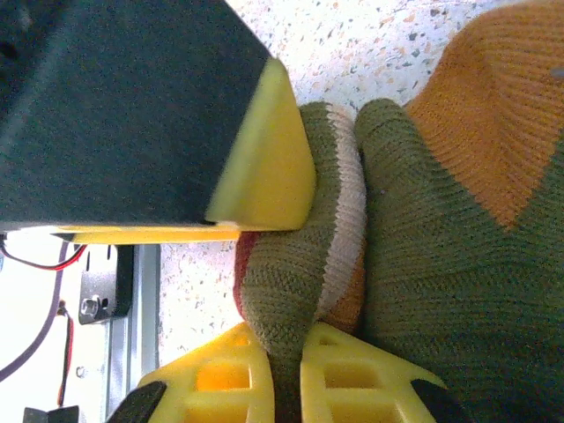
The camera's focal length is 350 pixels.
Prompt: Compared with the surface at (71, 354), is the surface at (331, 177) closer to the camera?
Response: yes

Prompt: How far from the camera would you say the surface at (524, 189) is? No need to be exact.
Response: 7 centimetres

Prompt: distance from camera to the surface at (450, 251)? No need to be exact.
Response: 7 centimetres

